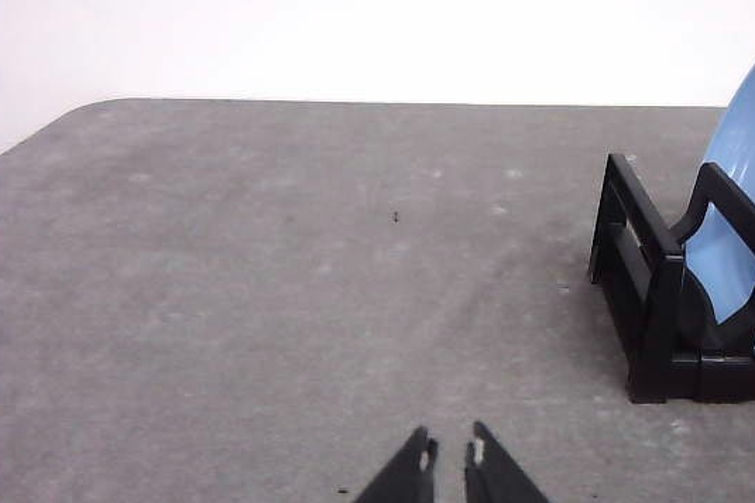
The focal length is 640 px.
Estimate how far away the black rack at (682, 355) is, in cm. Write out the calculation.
True size ≈ 10.6 cm
Edges: (736, 399), (738, 186)
Size in pixels = √((738 − 736)² + (399 − 186)²) = 213 px
Depth = focal length × true size ÷ size in pixels = 640 × 10.6 ÷ 213 = 31.8 cm
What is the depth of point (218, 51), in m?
0.690
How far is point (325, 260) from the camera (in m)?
0.416
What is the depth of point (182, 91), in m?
0.711
